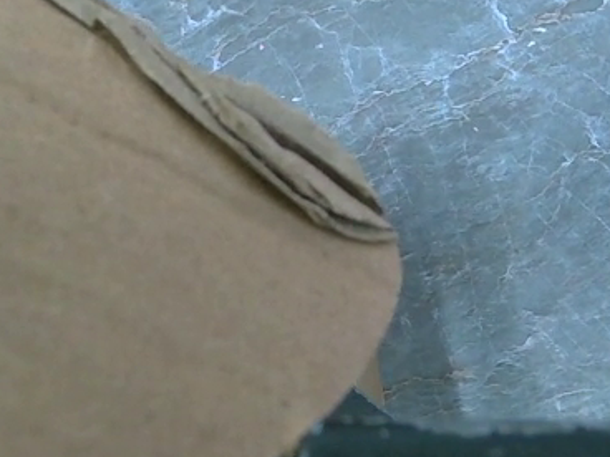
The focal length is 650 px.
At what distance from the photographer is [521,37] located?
0.915 ft

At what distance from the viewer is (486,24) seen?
28.5cm

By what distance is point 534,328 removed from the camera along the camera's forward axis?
24.6cm

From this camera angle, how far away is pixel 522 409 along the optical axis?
0.24m

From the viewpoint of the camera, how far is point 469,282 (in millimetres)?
258

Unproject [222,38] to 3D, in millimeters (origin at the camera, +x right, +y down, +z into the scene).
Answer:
(-42, -97, 327)

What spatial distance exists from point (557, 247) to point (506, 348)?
4.3 centimetres

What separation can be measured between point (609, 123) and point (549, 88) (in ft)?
0.09

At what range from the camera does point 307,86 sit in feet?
0.99

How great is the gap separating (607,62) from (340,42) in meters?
0.11

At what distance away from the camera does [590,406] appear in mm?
234

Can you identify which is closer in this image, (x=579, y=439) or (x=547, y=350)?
(x=579, y=439)

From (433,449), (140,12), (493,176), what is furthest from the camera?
(140,12)

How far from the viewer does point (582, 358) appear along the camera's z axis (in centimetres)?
23.9

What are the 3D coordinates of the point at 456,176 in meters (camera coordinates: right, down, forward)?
(0.062, -0.022, 0.271)

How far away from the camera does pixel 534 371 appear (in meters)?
0.24

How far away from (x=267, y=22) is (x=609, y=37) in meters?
0.15

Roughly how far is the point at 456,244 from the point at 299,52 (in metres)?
0.12

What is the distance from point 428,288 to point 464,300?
1.5cm

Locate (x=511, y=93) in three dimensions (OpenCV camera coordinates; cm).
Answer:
(8.5, -5.6, 27.4)

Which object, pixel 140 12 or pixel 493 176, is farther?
pixel 140 12

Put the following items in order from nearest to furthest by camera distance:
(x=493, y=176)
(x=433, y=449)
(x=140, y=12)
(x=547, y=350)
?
(x=433, y=449), (x=547, y=350), (x=493, y=176), (x=140, y=12)

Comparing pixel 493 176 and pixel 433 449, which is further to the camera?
pixel 493 176
